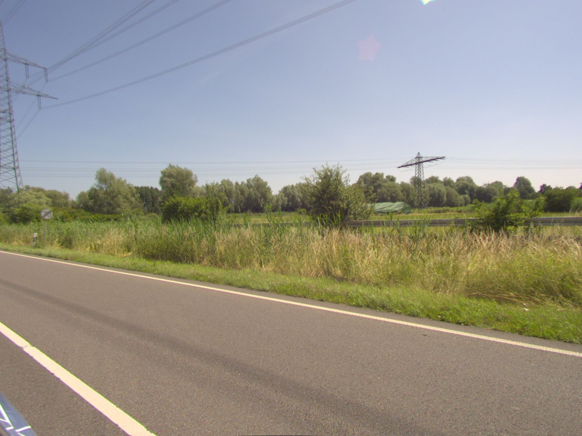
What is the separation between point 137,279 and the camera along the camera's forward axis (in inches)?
381

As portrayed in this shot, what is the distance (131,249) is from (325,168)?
32.7 feet

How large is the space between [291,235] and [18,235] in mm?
27086

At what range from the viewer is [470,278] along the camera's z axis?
7.07 meters

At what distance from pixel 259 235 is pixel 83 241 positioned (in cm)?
1306

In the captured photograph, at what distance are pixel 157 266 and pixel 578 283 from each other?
10.4m

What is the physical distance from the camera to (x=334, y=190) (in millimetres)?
19292

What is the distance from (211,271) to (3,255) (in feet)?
44.0

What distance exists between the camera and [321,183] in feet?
64.8

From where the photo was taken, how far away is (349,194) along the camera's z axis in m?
18.5

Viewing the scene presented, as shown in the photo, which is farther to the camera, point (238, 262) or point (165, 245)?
point (165, 245)

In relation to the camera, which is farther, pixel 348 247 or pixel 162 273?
pixel 162 273

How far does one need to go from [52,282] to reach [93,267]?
3.54 m

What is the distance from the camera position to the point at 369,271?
329 inches

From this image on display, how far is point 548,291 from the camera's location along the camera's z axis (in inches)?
248

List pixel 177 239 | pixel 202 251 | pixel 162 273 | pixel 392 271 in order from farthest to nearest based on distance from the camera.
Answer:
pixel 177 239 > pixel 202 251 > pixel 162 273 > pixel 392 271

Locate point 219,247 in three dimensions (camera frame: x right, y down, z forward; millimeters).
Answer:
(-2464, 969, 12362)

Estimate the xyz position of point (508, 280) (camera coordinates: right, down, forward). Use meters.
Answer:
(3.93, 1.10, 6.68)

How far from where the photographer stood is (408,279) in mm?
7802

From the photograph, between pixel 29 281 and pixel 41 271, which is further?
pixel 41 271

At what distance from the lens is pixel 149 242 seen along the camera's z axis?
46.1 feet

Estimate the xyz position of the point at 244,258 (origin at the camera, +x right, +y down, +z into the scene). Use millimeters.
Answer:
(-1436, 1226, 11164)

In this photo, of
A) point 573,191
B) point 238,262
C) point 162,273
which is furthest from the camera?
point 573,191
